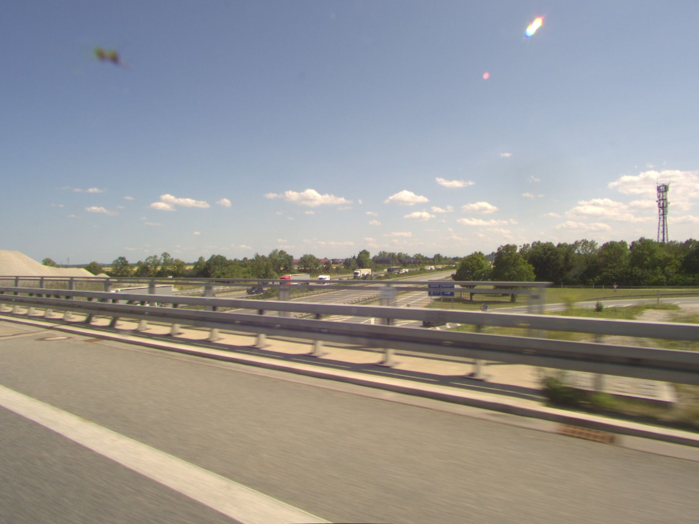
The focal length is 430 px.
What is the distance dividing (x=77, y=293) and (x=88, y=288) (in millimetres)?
2047

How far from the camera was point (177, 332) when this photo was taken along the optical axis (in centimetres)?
928

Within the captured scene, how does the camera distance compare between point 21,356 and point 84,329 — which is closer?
point 21,356

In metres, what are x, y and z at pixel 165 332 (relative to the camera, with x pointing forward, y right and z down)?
(9.52, -4.16, 1.54)

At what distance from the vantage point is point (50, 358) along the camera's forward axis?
735 centimetres

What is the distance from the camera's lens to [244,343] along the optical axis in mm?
8129

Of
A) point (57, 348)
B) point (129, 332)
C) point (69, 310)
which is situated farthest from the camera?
point (69, 310)

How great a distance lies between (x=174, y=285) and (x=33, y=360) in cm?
401

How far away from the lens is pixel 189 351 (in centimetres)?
765

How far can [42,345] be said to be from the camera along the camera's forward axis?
8.57 metres

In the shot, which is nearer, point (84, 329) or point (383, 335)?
point (383, 335)

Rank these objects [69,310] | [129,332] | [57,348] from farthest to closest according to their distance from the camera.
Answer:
1. [69,310]
2. [129,332]
3. [57,348]

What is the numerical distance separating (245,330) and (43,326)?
292 inches

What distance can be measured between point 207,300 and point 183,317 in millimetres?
673

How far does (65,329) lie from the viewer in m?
10.5

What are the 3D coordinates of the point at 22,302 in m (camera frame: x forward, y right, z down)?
(13.42, -10.45, 1.23)

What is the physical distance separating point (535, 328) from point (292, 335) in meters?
3.63

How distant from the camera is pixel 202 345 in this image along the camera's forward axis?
8021mm

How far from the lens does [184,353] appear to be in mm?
7699

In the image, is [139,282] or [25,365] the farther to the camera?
[139,282]

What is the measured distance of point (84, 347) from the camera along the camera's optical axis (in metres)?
8.35

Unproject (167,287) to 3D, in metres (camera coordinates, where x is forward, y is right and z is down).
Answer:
(11.18, -4.80, 0.65)

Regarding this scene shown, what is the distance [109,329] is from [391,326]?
7.68 meters
